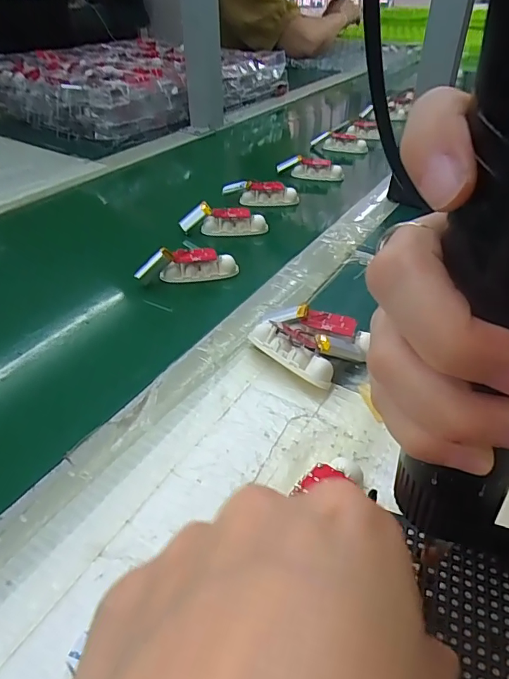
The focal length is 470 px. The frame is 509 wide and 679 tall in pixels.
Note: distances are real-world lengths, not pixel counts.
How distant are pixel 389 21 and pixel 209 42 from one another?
6.178 ft

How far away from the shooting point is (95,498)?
0.23 metres

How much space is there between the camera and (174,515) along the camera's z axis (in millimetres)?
222

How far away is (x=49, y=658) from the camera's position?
17.5 centimetres

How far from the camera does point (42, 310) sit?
941 mm

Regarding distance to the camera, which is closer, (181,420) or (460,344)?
(460,344)

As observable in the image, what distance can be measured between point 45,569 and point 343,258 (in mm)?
328

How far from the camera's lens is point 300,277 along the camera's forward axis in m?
0.39

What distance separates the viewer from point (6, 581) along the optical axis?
7.67 inches

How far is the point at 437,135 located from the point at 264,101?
96.2cm

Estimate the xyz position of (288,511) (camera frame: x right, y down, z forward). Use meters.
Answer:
(0.007, 0.034, 0.094)

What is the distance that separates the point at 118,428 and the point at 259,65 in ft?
2.94

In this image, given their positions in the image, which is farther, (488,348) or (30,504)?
(30,504)

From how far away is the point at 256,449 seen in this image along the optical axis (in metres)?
0.25

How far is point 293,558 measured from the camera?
0.265 feet

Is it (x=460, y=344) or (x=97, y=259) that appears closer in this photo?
(x=460, y=344)

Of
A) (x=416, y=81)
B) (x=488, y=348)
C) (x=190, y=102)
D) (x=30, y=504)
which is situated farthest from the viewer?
(x=416, y=81)

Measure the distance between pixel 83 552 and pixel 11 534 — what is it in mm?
36

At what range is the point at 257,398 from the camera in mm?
283

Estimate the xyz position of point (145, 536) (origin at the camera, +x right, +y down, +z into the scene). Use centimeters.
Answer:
(-5.0, 9.0, 21.4)

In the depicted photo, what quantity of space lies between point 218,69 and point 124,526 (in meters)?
0.82

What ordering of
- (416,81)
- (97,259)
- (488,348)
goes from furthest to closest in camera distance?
(416,81) > (97,259) > (488,348)

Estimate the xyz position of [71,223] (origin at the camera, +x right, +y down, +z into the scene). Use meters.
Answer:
(-0.314, -0.200, 0.807)
